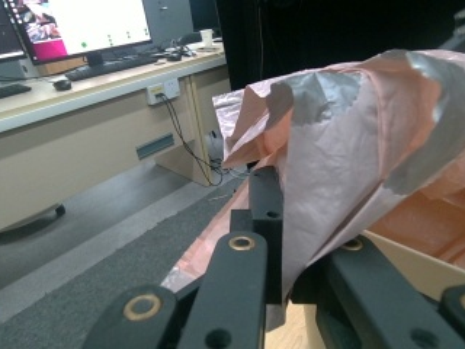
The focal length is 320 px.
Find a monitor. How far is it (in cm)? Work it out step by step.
Location: (67, 28)
Endpoints: (21, 34), (150, 34)
Size in the image = 150 - 21 = 129 px
True size ≈ 61.1 cm
Depth = focal length × true size / size in the image = 320 × 61.1 / 129 = 151.6 cm
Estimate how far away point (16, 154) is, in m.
1.17
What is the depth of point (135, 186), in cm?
201.4
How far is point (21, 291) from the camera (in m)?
1.34
